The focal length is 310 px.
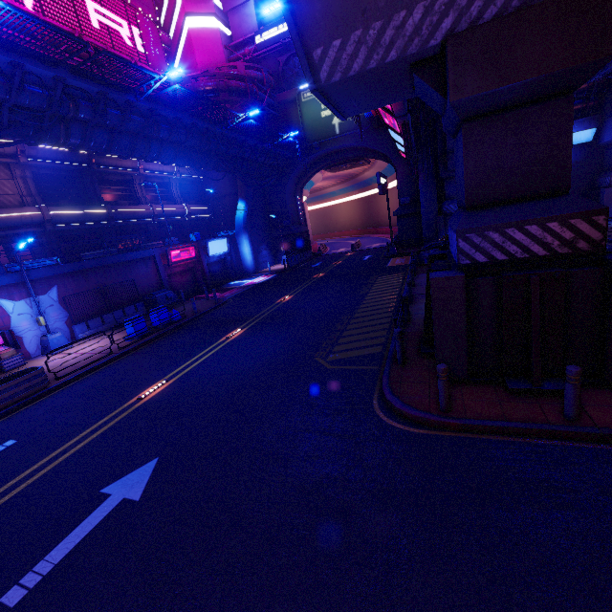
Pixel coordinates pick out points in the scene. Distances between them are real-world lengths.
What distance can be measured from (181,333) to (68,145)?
1112 centimetres

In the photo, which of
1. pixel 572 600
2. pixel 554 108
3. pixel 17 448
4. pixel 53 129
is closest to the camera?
pixel 572 600

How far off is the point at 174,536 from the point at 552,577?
5.41 metres

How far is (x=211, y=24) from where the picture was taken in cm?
3516

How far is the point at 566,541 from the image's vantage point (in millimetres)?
4039

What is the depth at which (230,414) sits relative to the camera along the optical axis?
8.37 metres

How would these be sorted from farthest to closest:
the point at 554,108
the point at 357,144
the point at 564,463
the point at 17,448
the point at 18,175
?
the point at 357,144 → the point at 18,175 → the point at 17,448 → the point at 554,108 → the point at 564,463

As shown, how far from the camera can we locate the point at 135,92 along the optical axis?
16.1 m

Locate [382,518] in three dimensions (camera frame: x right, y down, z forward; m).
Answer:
(1.19, 3.33, 4.79)

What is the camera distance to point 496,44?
5.87 meters

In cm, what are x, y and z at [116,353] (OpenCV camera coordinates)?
(-931, 232, 1501)

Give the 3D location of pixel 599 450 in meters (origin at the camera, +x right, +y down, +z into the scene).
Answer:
(5.04, 2.49, 5.26)

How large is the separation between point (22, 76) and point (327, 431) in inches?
688

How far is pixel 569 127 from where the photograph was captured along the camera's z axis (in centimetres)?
617

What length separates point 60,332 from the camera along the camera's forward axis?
1747 centimetres

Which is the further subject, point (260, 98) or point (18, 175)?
point (260, 98)

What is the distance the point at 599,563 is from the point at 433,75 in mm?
8940

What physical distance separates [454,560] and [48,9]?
37973mm

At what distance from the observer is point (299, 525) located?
16.2 feet

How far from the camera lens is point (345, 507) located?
200 inches

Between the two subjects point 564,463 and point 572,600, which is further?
point 564,463

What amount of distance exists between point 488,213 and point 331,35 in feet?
16.6

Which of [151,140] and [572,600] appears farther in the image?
[151,140]
